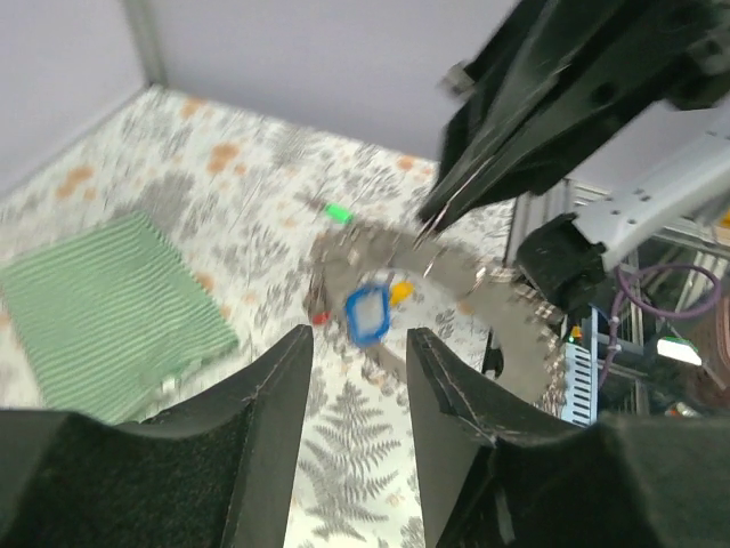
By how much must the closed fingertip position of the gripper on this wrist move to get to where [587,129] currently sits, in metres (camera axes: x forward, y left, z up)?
(0.046, -0.102, 0.085)

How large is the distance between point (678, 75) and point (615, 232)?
0.294 m

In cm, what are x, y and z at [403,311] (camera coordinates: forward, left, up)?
(56.8, -4.5, -4.0)

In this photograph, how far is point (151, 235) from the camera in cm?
59.0

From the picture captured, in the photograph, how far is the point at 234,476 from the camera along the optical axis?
6.2 centimetres

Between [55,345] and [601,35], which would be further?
[55,345]

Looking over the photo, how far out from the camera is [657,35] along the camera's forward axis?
156mm

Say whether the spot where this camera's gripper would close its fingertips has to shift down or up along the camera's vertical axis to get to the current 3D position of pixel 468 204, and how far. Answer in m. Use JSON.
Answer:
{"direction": "up", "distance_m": 0.047}

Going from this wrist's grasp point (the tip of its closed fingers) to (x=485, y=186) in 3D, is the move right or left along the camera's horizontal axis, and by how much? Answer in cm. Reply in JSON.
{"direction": "right", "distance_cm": 4.9}

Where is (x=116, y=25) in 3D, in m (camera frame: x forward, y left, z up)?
(0.762, 0.436, 0.441)

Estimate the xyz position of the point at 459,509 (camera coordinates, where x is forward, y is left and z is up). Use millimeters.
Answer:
(67, -14, -35)

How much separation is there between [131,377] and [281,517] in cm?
44.3

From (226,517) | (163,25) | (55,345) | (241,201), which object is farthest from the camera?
(163,25)

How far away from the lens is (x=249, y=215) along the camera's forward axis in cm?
65.1

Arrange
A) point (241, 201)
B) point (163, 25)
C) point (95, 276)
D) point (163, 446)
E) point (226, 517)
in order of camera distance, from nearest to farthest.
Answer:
1. point (163, 446)
2. point (226, 517)
3. point (95, 276)
4. point (241, 201)
5. point (163, 25)

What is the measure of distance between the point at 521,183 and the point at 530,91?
0.058 metres

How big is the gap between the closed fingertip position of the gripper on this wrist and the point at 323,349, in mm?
384

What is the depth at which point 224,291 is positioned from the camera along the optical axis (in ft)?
1.850

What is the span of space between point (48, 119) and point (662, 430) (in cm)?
88.5

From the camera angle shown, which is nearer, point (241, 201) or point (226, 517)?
point (226, 517)

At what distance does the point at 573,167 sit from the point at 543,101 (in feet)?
0.182

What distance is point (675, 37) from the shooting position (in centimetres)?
15.5

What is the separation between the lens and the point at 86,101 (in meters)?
0.748

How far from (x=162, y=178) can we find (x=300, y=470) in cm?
49.5

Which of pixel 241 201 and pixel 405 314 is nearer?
pixel 405 314

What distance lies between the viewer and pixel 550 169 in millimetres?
214

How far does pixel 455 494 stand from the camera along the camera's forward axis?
69 millimetres
